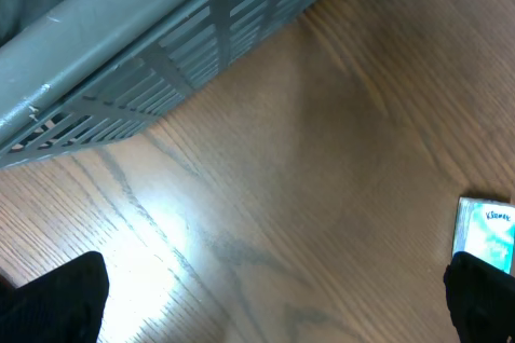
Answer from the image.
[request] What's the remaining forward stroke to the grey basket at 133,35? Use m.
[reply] 0.049 m in the pointing direction.
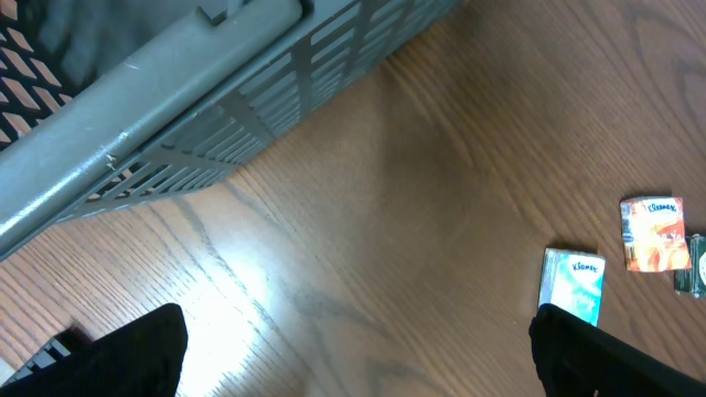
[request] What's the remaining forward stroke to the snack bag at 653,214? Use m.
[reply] 0.242 m in the pointing direction.
